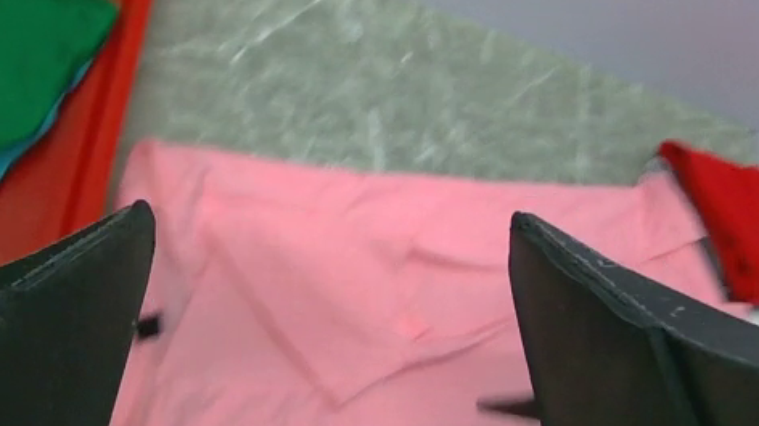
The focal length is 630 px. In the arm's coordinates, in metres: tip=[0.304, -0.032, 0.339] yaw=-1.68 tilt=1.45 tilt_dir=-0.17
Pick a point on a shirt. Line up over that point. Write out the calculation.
Shirt: pixel (373, 291)
Spot straight below the gripper: (117, 415)
Offset right in the picture ~ 0.183 m
Offset up in the picture ~ 0.112 m
Picture right, in the arm's axes = (cos(yaw), sin(yaw)) = (cos(-1.68), sin(-1.68)) = (-0.109, -0.994)
Picture up, in the arm's axes = (-sin(yaw), cos(yaw)) = (0.994, -0.109)
Move = offset right * picture right + offset up * picture up = 0.183 * (-0.109, -0.994) + 0.112 * (0.994, -0.109) = (0.091, -0.194) m
New position = tip + move = (0.304, -0.032) + (0.091, -0.194) = (0.395, -0.226) m
Length of the move = sqrt(0.091**2 + (-0.194)**2) = 0.214 m
Lined up already (within 0.02 m)? 0.214 >= 0.02, so no
